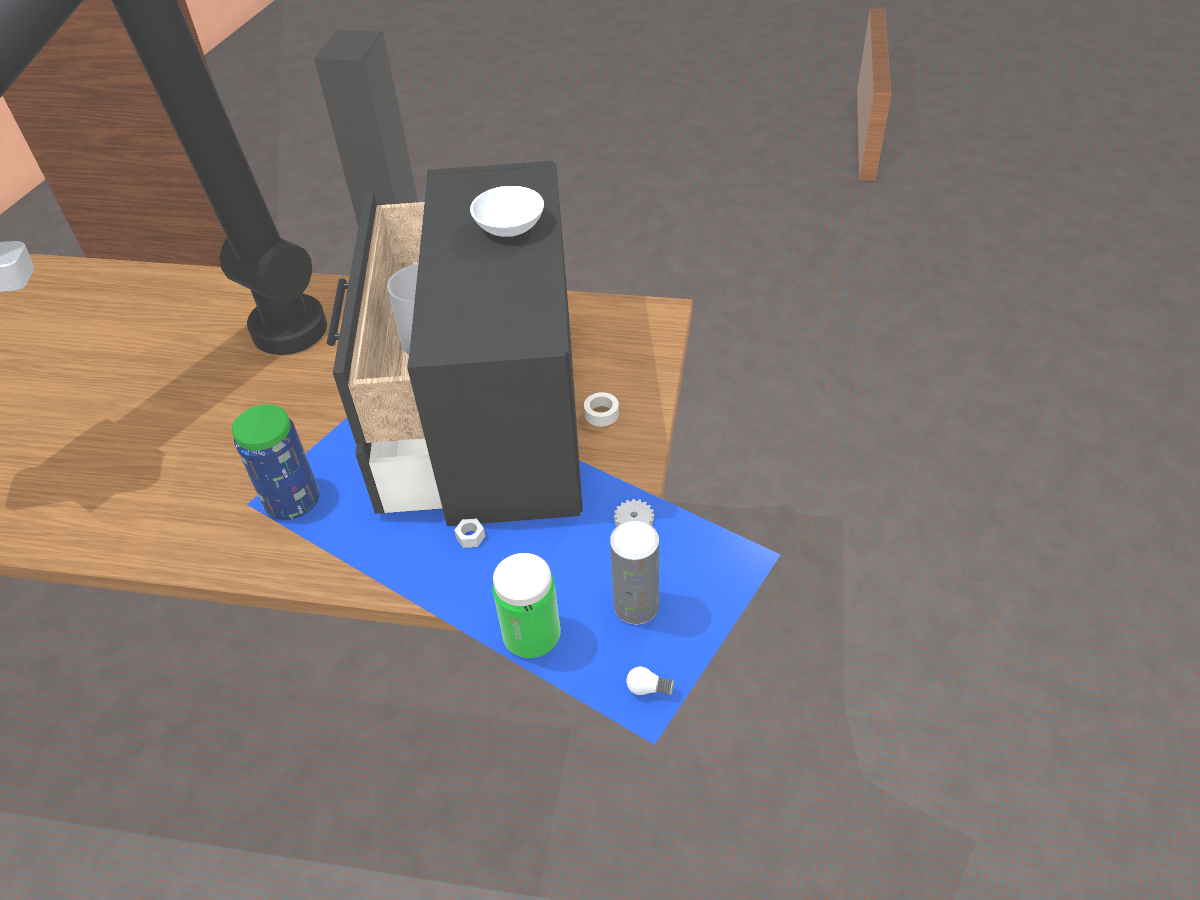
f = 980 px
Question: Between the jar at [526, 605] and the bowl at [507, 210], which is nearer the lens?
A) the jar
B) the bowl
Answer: A

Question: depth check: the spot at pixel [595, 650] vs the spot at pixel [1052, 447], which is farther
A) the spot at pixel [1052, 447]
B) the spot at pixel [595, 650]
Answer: A

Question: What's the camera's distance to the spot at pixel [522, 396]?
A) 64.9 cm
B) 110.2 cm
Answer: B

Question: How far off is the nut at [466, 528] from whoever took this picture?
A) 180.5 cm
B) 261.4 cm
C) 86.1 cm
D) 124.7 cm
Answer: D

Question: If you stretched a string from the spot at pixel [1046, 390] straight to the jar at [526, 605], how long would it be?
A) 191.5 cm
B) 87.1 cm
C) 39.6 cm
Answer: A

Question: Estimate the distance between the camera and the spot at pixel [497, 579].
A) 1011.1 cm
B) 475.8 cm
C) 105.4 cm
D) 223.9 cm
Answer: C

